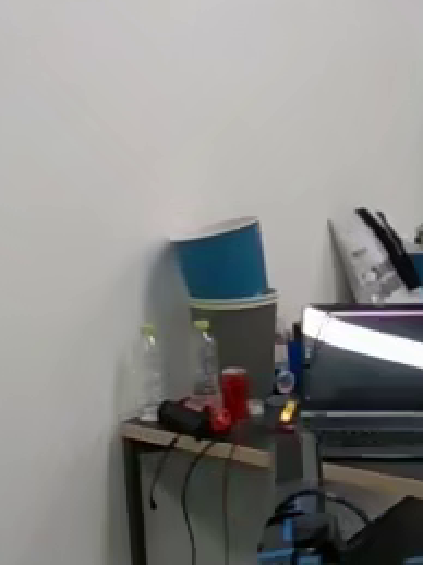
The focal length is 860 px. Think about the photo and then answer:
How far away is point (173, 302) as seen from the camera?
192.7cm

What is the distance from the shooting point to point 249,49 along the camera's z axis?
2085mm

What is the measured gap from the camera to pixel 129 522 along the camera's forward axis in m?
1.846

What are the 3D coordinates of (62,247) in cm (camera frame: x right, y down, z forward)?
(-28.1, -6.4, 166.0)

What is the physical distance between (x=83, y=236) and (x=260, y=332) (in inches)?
17.22

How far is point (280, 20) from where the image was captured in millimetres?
2176

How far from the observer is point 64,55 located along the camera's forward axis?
5.380 feet

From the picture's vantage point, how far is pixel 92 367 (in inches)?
68.63

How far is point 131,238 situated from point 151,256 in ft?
0.226

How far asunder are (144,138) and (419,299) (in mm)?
1044

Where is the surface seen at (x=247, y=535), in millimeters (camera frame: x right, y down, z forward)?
(92, 643, 2133)

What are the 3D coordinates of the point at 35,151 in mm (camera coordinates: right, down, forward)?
(-316, -235, 1600)

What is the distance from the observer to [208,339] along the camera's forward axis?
6.037 feet

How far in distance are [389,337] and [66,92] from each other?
0.790 meters

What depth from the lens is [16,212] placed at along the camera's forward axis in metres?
1.572

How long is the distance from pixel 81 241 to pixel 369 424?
66.5 centimetres

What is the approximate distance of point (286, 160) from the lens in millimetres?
2237
